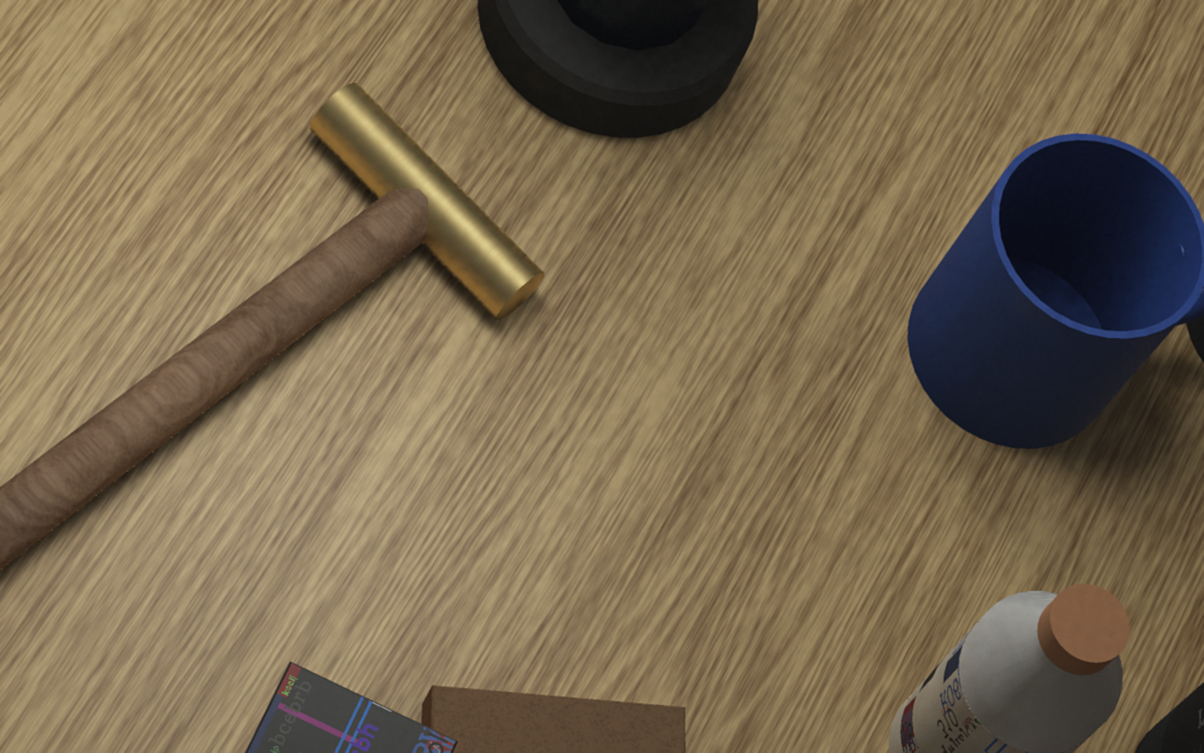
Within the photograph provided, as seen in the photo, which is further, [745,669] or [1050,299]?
[1050,299]

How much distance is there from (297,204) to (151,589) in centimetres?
17.9

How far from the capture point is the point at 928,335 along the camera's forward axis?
1352mm

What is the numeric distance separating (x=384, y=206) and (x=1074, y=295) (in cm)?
30.0

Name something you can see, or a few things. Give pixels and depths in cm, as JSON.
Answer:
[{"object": "bottle", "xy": [1022, 679], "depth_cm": 119.2}]

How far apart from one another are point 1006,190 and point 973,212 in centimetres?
8.0

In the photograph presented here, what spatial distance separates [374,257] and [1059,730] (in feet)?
1.077

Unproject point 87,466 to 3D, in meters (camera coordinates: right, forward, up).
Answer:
(-0.193, 1.239, -0.034)

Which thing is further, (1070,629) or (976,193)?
(976,193)

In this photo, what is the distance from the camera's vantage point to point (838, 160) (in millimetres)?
1407

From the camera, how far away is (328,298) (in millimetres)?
1298

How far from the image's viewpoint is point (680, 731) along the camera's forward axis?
125.2 cm

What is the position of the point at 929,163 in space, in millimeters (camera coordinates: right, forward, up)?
(140, 1417, 91)

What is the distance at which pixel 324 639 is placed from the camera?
125.9cm

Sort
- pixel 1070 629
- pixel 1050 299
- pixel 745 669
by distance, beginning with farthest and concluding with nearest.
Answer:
pixel 1050 299 → pixel 745 669 → pixel 1070 629

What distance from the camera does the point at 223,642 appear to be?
1.248m

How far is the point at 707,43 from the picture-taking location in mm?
1374

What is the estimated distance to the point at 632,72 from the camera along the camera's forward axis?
135.9cm
